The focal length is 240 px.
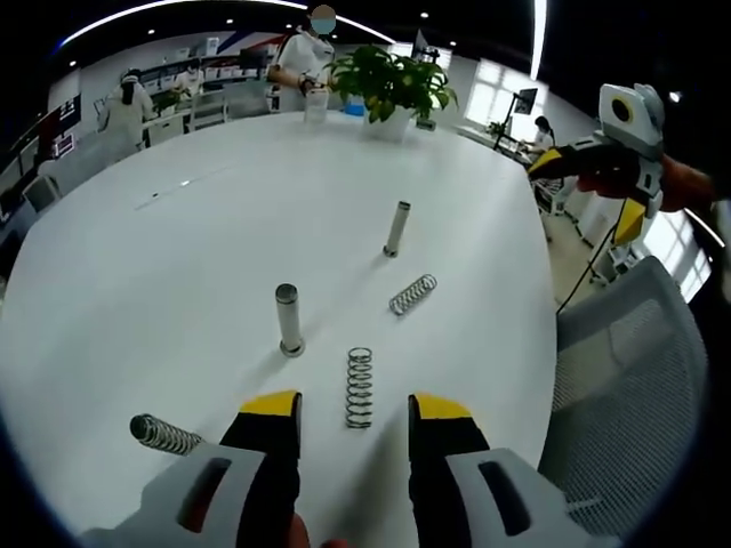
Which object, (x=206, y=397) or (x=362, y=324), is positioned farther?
(x=362, y=324)

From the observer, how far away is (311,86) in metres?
0.941

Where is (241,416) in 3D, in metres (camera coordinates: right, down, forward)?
(-0.047, 0.053, 0.078)

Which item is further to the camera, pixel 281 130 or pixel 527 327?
pixel 281 130

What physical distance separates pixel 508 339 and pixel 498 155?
59.93 inches

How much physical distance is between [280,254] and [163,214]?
21.0 cm

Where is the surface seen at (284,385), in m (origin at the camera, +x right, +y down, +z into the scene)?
(-0.047, 0.064, 0.139)

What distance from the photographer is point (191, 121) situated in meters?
1.680

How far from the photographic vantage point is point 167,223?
231 millimetres

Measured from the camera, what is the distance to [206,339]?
0.147 metres

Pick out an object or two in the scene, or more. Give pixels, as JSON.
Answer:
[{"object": "mesh office chair", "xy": [641, 378]}]

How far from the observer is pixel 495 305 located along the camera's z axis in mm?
221

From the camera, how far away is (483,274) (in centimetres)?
25.4

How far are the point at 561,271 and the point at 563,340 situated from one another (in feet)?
8.650

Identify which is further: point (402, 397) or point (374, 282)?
point (374, 282)

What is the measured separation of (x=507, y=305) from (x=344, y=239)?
19.2cm

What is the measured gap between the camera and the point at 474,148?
1.042 meters

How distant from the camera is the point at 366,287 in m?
0.209
